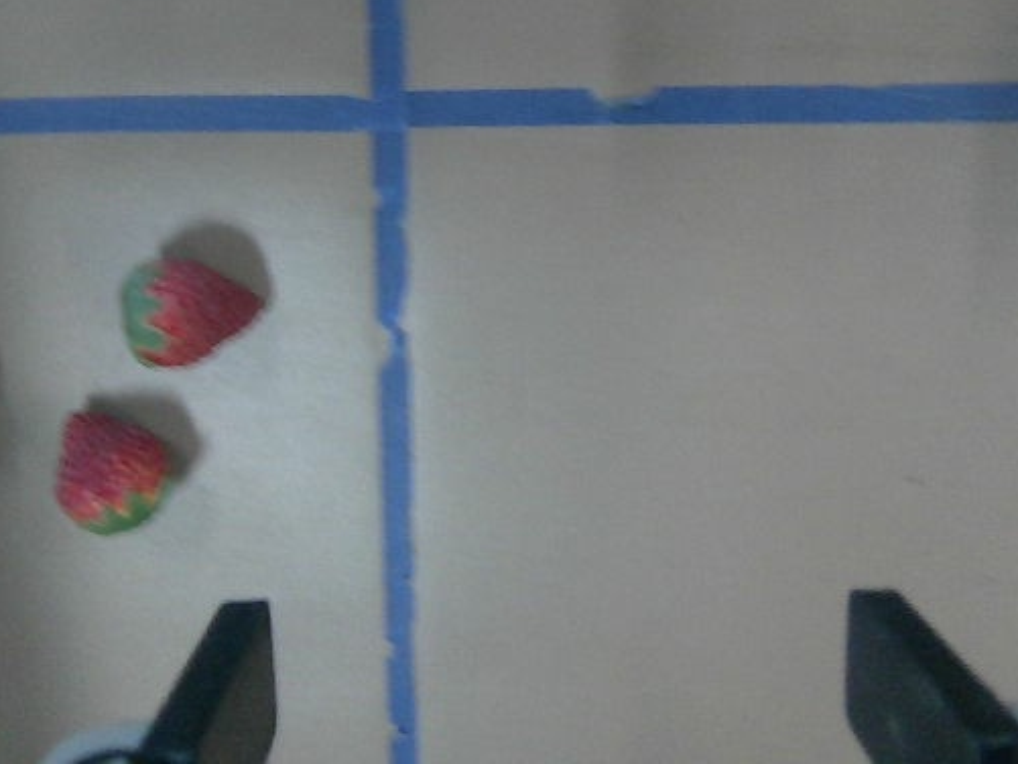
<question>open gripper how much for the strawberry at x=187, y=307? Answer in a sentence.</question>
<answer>The span of the strawberry at x=187, y=307 from edge to edge is 3.1 cm.</answer>
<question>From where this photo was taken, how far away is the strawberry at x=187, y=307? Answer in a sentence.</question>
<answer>Measured from the camera, the strawberry at x=187, y=307 is 24.9 cm away.</answer>
